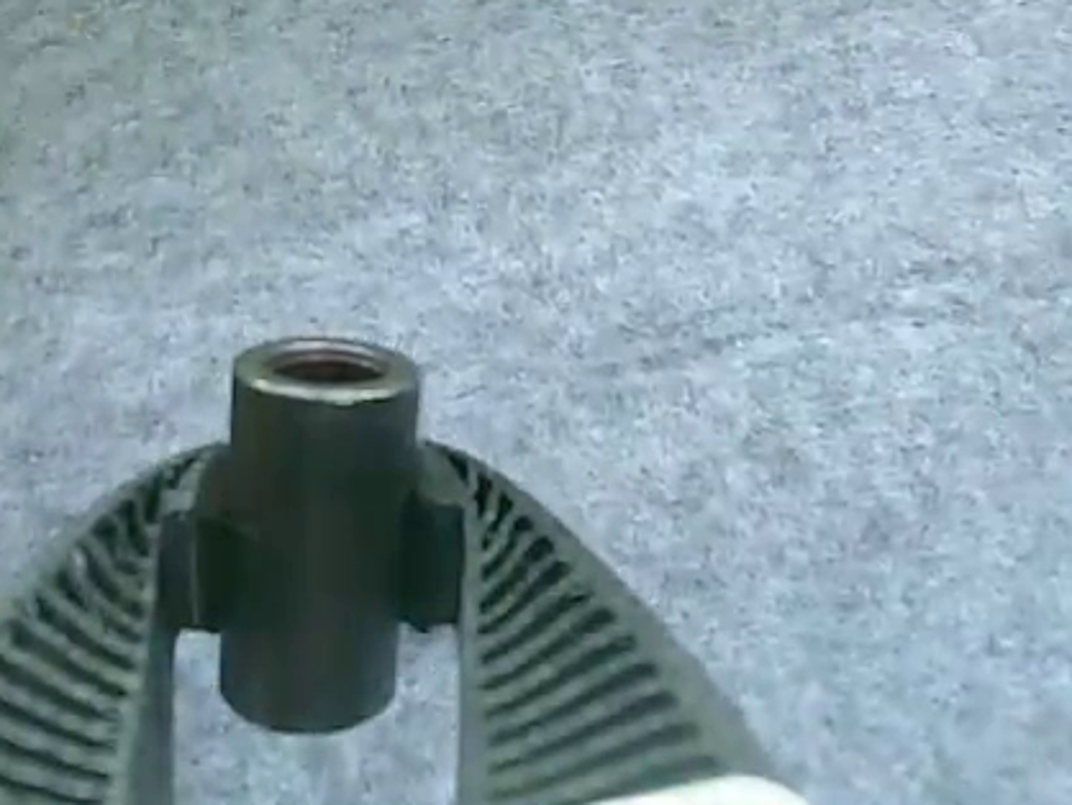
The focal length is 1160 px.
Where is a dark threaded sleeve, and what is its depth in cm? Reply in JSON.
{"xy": [316, 614], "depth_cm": 11.2}
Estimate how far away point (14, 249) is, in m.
0.251
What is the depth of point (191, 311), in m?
0.236
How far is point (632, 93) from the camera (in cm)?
25.5
